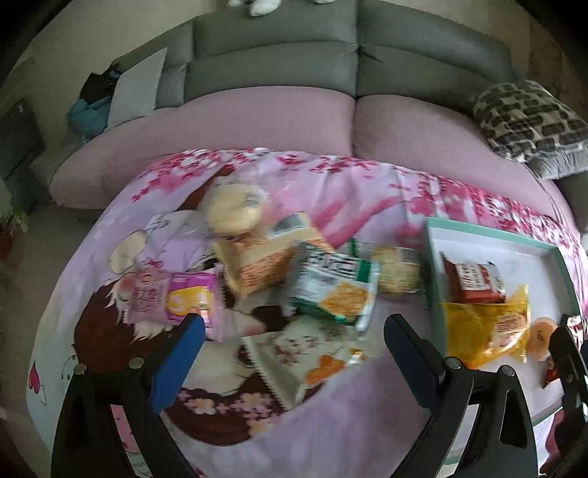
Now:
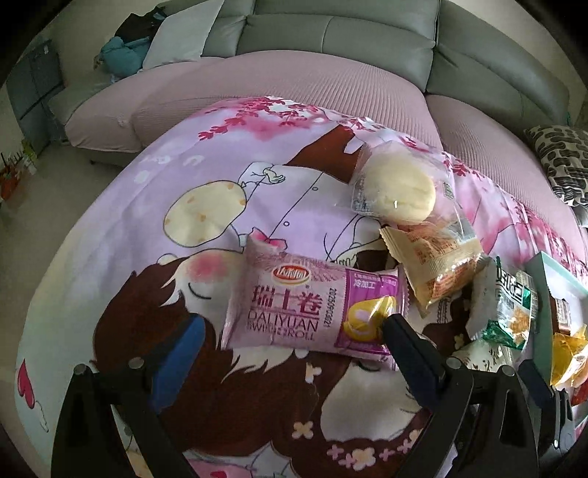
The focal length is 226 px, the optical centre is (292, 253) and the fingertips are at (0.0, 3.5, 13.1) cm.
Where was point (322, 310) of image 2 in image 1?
[156, 296]
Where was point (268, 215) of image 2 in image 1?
[155, 248]
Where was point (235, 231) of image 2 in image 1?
[139, 260]
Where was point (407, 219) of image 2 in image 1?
[231, 230]
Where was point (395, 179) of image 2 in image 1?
[217, 205]
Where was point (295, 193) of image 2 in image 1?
[173, 230]
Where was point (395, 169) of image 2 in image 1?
[220, 197]
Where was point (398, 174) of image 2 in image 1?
[220, 200]
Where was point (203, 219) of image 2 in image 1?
[126, 256]
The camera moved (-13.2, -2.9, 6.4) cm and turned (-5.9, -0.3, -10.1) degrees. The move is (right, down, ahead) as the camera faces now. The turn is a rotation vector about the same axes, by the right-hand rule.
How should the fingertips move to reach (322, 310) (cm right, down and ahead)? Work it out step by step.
Same point in image 1: (156, 296)
Lens distortion: too large to triangulate
Depth ≈ 10.5 cm
Right of the camera = (x - centre x) × depth / focal length = (322 - 292) × 10.5 / 226 = 1.4 cm
Down from the camera = (y - centre y) × depth / focal length = (310 - 253) × 10.5 / 226 = 2.6 cm
Offset = (right, down, depth) - fingertips = (1.4, 2.6, 10.5) - (0.0, 3.5, 13.1) = (1.4, -0.9, -2.6) cm
If I closed now, would that point be between the fingertips? maybe
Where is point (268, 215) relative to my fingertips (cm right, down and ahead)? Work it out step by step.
Same point in image 1: (155, 248)
Lens distortion: too large to triangulate
Depth ≈ 15.7 cm
Right of the camera = (x - centre x) × depth / focal length = (268 - 292) × 15.7 / 226 = -1.7 cm
Down from the camera = (y - centre y) × depth / focal length = (215 - 253) × 15.7 / 226 = -2.6 cm
Offset = (right, down, depth) - fingertips = (-1.7, -2.6, 15.7) - (0.0, 3.5, 13.1) = (-1.7, -6.1, 2.6) cm
If I closed now, would that point be between the fingertips? no
